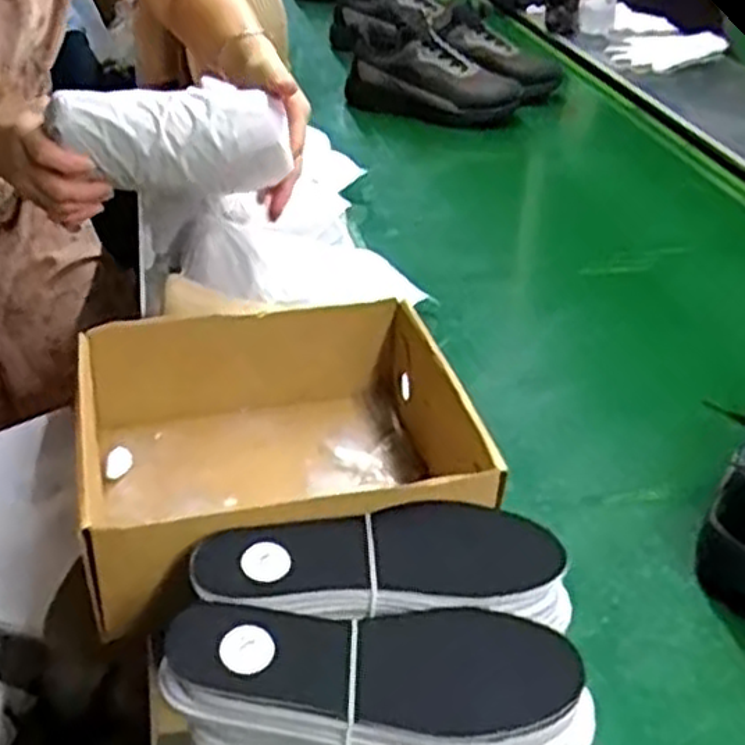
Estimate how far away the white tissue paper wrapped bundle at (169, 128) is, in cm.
78.2
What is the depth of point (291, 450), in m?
0.62
